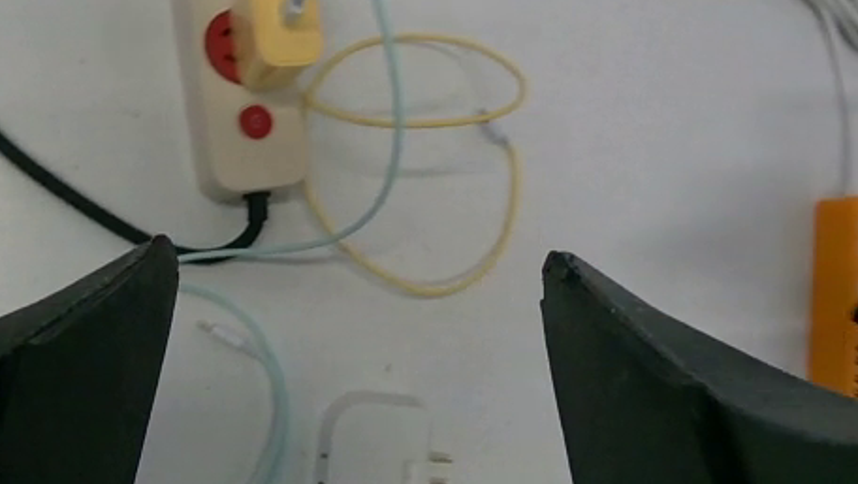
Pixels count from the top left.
If the yellow plug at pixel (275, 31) must leave the photo by the nearest side, which way does it travel, right or left?
A) right
B) left

B

Would it be false to say the cream power strip is to the left of the white adapter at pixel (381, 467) from the camera's view?
A) yes
B) no

B

If a person has spotted the cream power strip, is looking rightward in the picture the right advice for finding the white adapter?
A) yes
B) no

A

When handing tools across in bottom-to-top image order, which of the white adapter or the yellow plug passes over last?
A) the white adapter
B) the yellow plug

B

When packing items in order from the camera's right side to its left side, would the gripper be packed after the yellow plug?
A) yes
B) no

B

